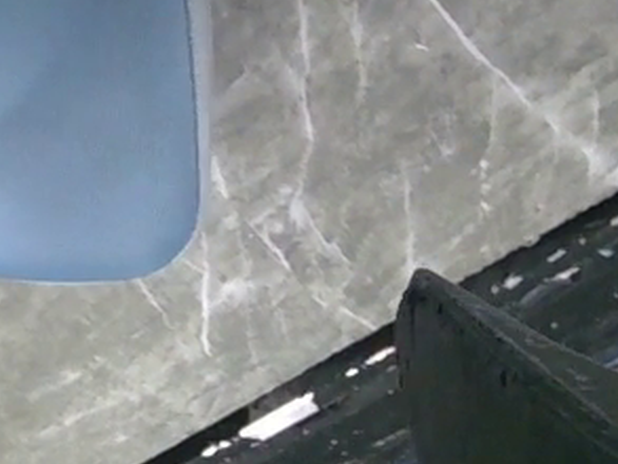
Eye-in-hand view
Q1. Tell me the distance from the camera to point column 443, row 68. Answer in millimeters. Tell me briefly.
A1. 263 mm, roughly.

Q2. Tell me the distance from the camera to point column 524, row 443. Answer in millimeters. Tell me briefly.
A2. 104 mm, roughly.

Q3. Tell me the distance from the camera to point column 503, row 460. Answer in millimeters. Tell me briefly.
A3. 111 mm, roughly.

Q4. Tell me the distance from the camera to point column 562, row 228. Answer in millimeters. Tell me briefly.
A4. 318 mm, roughly.

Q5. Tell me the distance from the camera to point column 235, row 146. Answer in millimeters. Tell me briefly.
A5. 261 mm, roughly.

